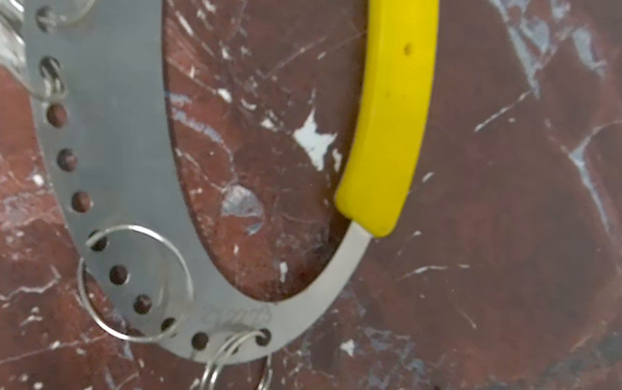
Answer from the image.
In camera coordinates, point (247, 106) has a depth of 4.5 in.
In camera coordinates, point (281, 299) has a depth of 4.9 in.
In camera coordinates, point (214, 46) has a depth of 4.3 in.
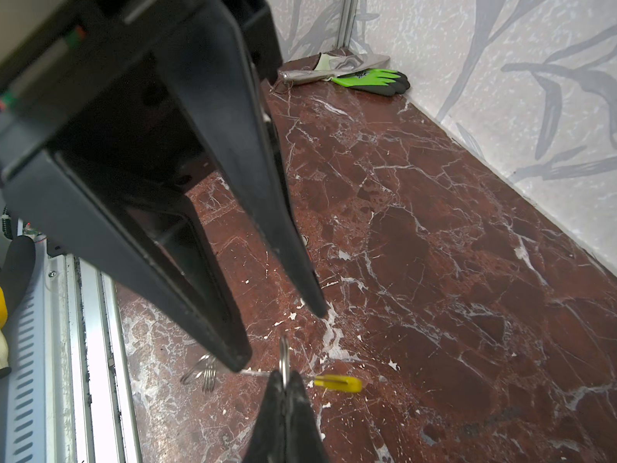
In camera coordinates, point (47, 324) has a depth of 12.5 in.
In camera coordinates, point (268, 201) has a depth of 2.7 in.
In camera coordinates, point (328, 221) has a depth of 18.1 in.
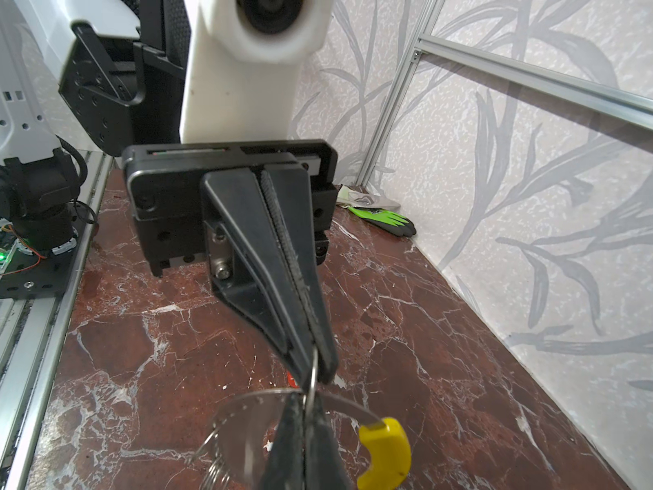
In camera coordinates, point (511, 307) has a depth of 23.6 in.
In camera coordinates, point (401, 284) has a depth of 23.9 in.
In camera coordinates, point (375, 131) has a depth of 35.0 in.
